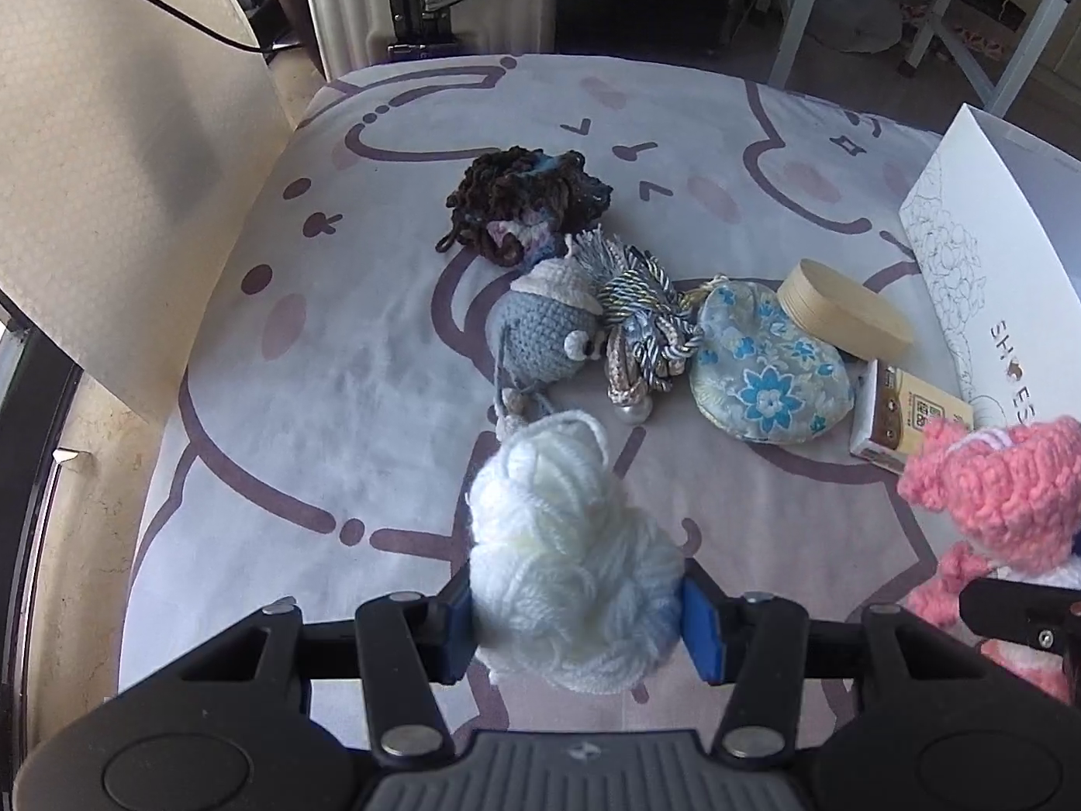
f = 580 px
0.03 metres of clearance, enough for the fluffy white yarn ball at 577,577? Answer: no
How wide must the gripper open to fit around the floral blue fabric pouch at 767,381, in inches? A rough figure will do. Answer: around 3 inches
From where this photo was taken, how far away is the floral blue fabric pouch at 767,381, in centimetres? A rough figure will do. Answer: around 27 centimetres
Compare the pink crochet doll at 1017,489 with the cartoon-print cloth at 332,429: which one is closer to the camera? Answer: the pink crochet doll
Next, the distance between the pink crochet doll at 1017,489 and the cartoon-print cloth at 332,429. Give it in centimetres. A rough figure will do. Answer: around 29 centimetres
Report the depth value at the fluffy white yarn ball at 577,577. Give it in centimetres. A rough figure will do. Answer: around 12 centimetres
